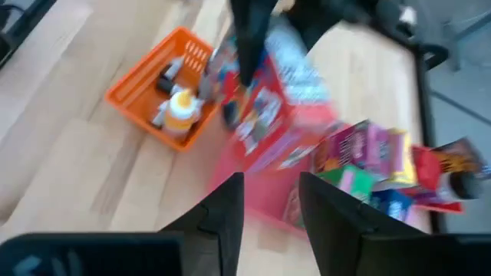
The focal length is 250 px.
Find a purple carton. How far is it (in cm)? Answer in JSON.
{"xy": [358, 144], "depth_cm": 32.0}
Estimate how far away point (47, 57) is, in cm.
32.3
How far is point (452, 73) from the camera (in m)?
2.46
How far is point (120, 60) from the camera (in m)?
0.36
